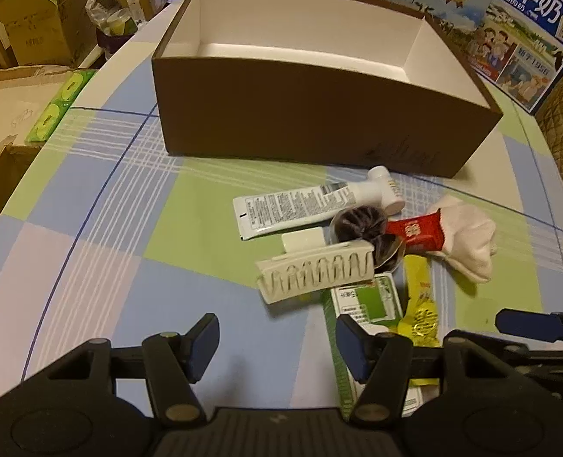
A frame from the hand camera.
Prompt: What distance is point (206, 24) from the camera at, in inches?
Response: 16.1 inches, roughly.

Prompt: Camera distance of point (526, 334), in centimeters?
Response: It's roughly 17.2 centimeters from the lens.

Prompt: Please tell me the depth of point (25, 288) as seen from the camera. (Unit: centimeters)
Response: It's 22.6 centimeters away.

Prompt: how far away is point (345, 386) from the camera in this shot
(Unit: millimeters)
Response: 216 millimeters, roughly.

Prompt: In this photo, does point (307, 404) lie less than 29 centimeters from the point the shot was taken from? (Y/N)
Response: Y

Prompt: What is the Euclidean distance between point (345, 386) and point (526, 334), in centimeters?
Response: I get 14.2 centimeters.

